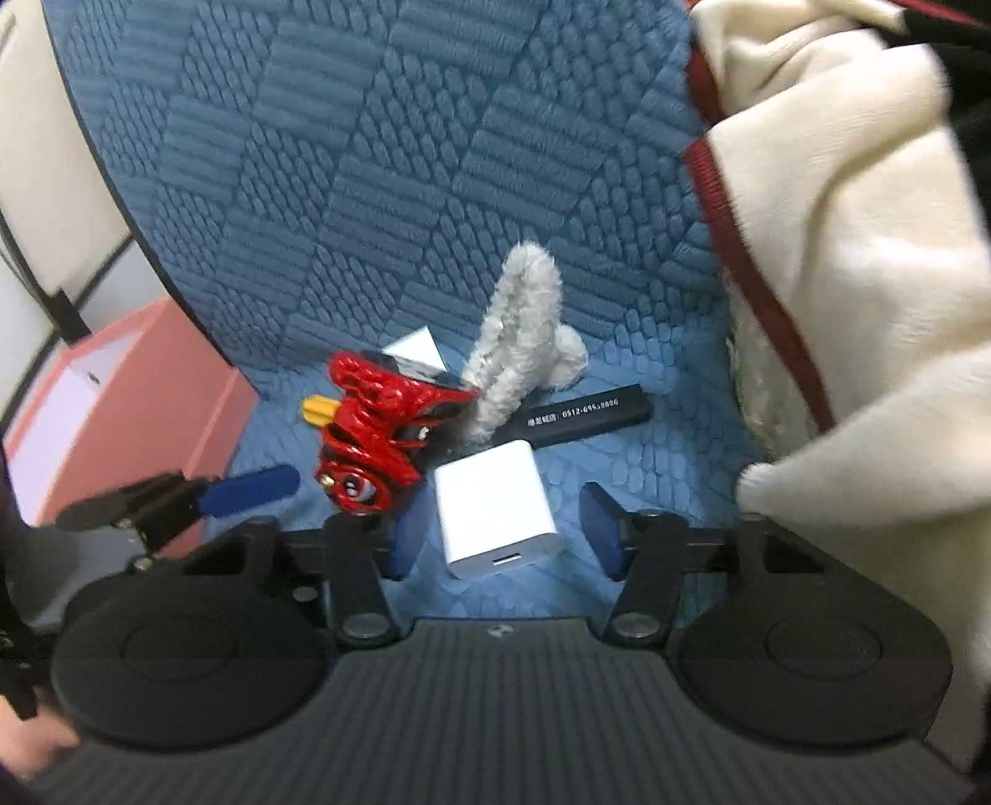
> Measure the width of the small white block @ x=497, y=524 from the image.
Roughly 5.0 centimetres.
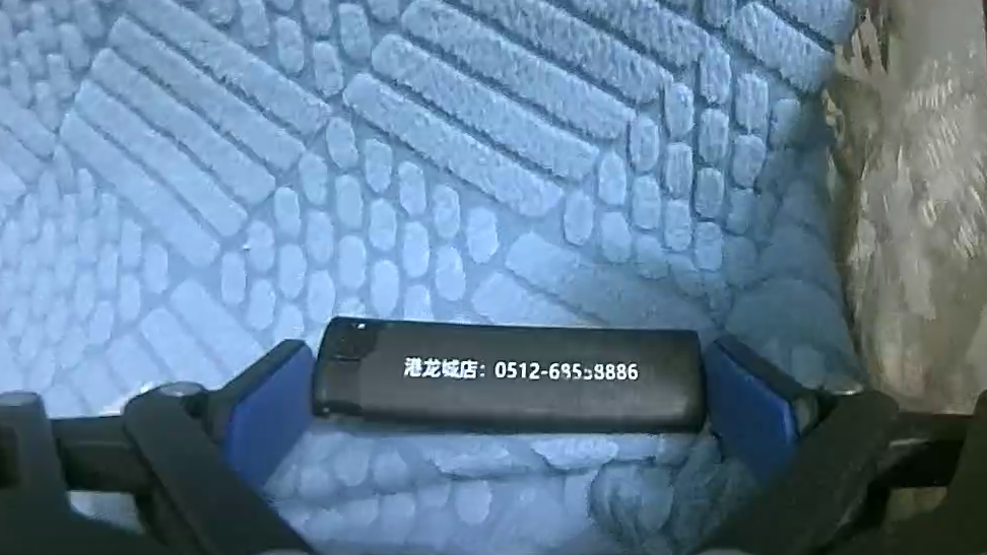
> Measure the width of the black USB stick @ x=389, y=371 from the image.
Roughly 1.9 centimetres.
